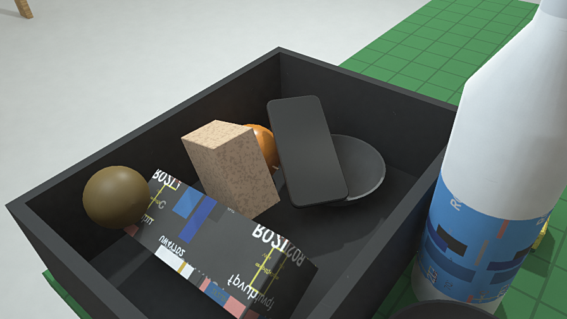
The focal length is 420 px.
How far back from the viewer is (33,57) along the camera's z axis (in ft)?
7.351

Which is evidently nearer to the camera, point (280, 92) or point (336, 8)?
point (280, 92)

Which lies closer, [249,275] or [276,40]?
[249,275]

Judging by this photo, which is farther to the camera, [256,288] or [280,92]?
[280,92]

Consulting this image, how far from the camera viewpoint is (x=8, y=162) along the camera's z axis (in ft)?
5.172

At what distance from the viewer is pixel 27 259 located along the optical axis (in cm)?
123.5

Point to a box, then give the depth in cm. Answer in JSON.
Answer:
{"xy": [223, 251], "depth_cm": 36.4}

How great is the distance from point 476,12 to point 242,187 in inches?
33.05

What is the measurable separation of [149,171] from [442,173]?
32.7 centimetres

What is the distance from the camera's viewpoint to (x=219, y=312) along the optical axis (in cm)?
42.8

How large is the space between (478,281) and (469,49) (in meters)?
0.620

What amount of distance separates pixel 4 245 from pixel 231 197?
1190 millimetres

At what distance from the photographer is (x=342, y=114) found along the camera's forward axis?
59.4cm

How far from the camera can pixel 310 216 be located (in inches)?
20.51

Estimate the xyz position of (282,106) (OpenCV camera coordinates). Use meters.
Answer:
(-0.001, -0.066, 0.527)

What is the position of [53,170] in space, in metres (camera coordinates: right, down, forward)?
(-0.840, 0.040, 1.535)

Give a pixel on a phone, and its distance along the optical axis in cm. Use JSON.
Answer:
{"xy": [306, 152], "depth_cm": 50.3}

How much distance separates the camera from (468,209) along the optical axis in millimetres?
324

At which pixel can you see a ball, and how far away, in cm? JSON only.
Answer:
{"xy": [116, 197], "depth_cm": 38.5}

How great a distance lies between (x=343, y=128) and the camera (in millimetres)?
607
